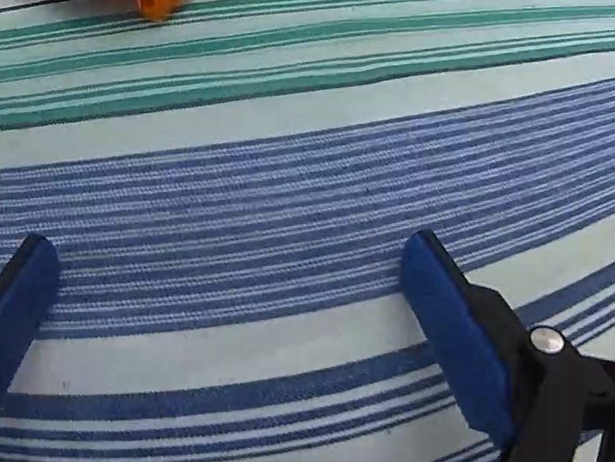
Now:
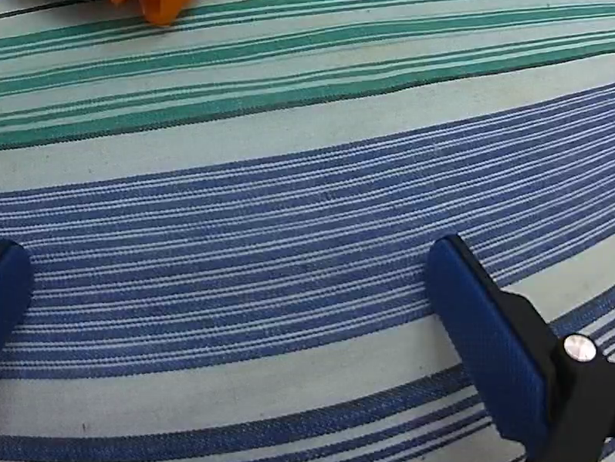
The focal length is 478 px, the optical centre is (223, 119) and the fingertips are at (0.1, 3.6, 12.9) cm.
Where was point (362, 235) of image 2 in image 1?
[335, 213]
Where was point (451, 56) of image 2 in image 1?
[432, 51]
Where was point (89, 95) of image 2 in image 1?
[85, 82]
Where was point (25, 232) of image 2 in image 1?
[20, 204]
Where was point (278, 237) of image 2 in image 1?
[255, 212]
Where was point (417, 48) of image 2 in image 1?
[398, 43]
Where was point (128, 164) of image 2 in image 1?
[118, 144]
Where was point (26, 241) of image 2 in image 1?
[21, 213]
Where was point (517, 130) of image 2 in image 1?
[494, 122]
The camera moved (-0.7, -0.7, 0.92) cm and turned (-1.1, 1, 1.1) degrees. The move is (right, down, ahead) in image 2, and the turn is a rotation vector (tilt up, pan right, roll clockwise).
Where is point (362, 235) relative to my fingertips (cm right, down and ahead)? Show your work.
Match in image 1: (335, 213)
Lens distortion: too large to triangulate
Estimated depth: about 11.4 cm
Right of the camera: about 3.5 cm
Down from the camera: about 2.9 cm
From the fingertips = (right, down, depth) - fingertips = (3.5, 2.9, 11.4) - (0.1, 3.6, 12.9) = (3.4, -0.7, -1.5) cm
If I closed now, would that point be between the fingertips? maybe
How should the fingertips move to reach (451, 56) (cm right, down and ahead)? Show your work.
Match in image 1: (432, 51)
Lens distortion: too large to triangulate
Estimated depth: about 14.9 cm
Right of the camera: about 7.8 cm
Down from the camera: about -2.2 cm
From the fingertips = (right, down, depth) - fingertips = (7.8, -2.2, 14.9) - (0.1, 3.6, 12.9) = (7.7, -5.8, 2.0) cm
If I closed now, would that point be between the fingertips? no
